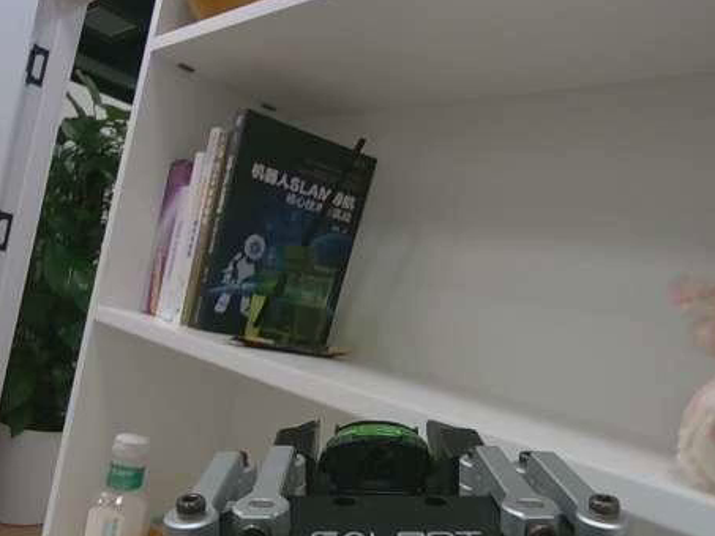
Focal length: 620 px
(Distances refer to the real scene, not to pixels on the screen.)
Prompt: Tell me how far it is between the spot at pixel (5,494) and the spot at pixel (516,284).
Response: 99.0 inches.

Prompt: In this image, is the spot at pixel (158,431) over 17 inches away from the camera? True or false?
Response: True.

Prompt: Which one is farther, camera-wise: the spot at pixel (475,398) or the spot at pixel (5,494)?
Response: The spot at pixel (5,494).

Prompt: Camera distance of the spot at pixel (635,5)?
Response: 18.8 inches.

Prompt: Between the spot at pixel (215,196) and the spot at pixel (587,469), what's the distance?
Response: 20.7 inches.

